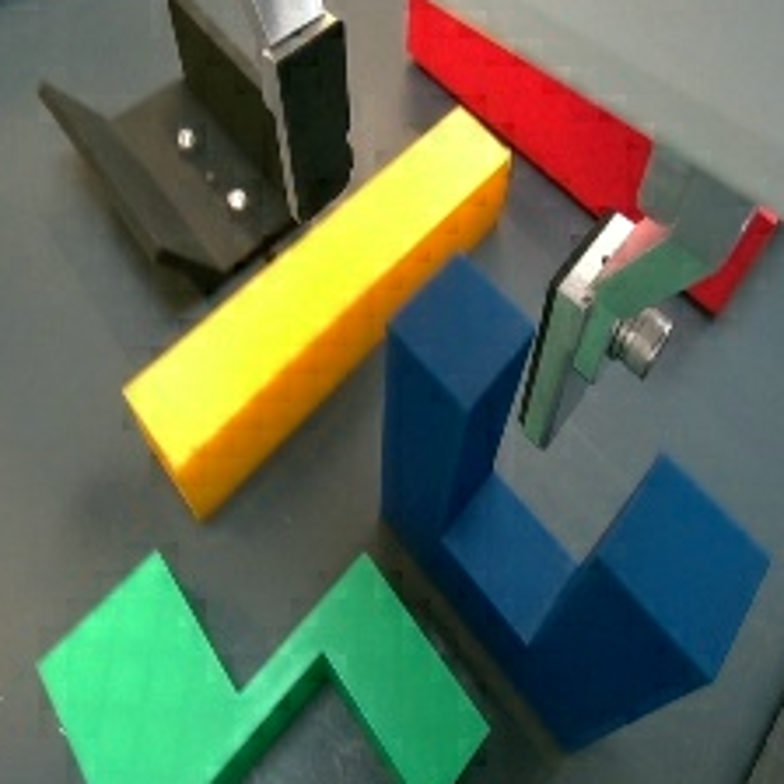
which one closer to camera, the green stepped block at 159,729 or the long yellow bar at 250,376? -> the green stepped block
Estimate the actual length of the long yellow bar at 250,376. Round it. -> about 0.19 meters
